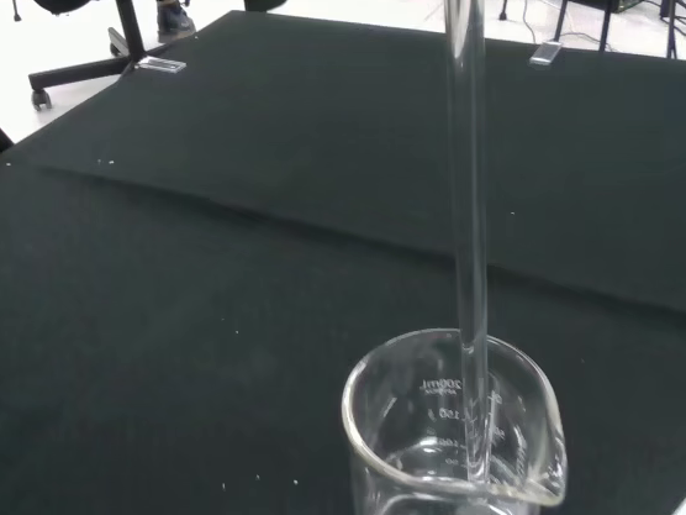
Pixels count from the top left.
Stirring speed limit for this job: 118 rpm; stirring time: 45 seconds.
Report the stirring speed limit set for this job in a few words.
118 rpm
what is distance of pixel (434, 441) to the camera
Around 10.8 inches.
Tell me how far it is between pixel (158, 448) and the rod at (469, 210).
It comes to 9.4 inches.
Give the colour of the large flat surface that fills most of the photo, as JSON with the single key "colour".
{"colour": "black"}
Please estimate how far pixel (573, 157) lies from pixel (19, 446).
Estimated: 15.2 inches.
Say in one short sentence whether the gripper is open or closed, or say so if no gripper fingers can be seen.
No gripper fingers can be seen, so I can't tell whether it is open or closed.
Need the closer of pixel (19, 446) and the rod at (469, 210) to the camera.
Going with pixel (19, 446).
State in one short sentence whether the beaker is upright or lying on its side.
The beaker is upright.
